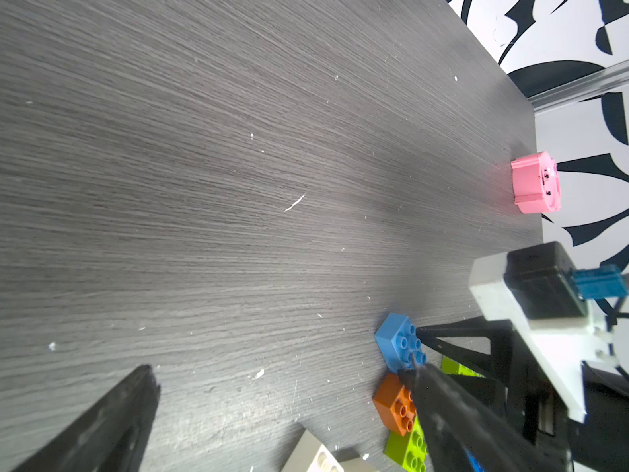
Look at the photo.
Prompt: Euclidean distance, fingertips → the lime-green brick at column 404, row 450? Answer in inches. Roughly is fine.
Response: Around 8 in

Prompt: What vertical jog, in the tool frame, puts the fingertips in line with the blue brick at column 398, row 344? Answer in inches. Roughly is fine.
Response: Down: 4 in

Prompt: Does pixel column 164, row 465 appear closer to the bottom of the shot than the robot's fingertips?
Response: Yes

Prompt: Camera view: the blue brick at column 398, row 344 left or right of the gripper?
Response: Right

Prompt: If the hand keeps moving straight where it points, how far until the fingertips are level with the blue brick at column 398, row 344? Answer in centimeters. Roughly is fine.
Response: Around 10 cm

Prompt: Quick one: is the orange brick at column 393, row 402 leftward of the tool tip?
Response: No

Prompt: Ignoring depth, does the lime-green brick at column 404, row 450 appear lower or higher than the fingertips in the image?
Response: Lower

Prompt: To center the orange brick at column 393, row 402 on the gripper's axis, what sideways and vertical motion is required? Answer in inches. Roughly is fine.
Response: Right: 4 in / down: 5 in

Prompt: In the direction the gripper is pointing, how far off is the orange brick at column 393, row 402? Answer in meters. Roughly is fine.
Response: Around 0.08 m

